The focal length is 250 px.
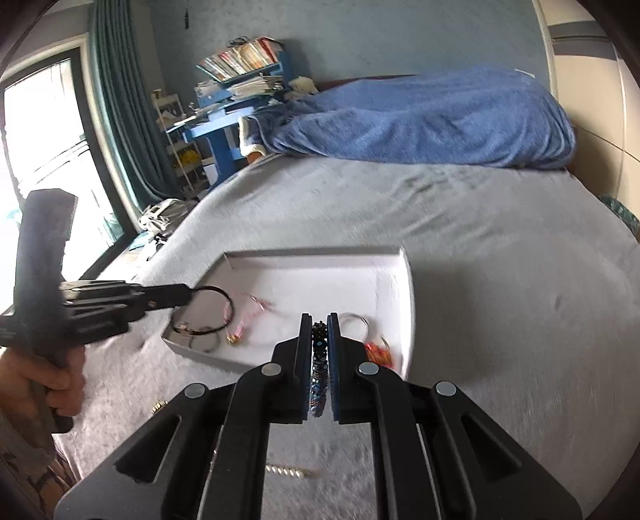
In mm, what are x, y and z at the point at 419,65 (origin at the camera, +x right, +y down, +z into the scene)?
(649, -1251, 1081)

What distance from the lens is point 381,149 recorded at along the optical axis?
80.6 centimetres

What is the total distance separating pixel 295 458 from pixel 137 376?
0.256 metres

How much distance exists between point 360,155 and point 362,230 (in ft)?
1.734

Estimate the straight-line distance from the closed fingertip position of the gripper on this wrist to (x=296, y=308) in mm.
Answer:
191

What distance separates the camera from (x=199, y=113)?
124.3 cm

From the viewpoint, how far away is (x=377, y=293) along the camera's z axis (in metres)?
0.308

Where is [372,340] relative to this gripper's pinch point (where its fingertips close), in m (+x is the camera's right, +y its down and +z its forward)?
(0.059, 0.048, 0.125)

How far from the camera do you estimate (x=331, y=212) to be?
51.9 centimetres

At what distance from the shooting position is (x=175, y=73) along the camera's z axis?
1.426 m

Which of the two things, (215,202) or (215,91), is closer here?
(215,202)

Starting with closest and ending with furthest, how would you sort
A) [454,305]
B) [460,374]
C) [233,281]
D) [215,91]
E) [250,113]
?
[460,374] < [454,305] < [233,281] < [250,113] < [215,91]

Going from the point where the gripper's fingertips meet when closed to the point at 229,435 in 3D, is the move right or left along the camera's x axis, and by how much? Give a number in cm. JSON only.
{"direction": "left", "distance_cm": 2.4}

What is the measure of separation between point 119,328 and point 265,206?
1.748ft

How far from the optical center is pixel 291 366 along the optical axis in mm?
87

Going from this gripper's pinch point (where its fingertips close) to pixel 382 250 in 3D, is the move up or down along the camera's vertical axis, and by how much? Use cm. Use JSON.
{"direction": "up", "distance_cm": 5.3}

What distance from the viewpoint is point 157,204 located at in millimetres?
1571

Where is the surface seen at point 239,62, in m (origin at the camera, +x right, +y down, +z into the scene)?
(-0.536, -1.373, 1.208)

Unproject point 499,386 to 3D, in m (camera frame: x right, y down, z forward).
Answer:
(0.180, 0.122, 0.170)

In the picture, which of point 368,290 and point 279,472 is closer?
point 279,472

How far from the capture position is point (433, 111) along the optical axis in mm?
718

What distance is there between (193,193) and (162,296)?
2.120 metres

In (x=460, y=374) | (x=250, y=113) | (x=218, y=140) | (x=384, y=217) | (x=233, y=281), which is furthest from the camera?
(x=218, y=140)

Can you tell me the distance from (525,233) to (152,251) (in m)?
1.683

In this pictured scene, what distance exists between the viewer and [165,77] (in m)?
1.460

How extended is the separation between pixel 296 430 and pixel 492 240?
16.04 inches

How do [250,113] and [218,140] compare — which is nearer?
[250,113]
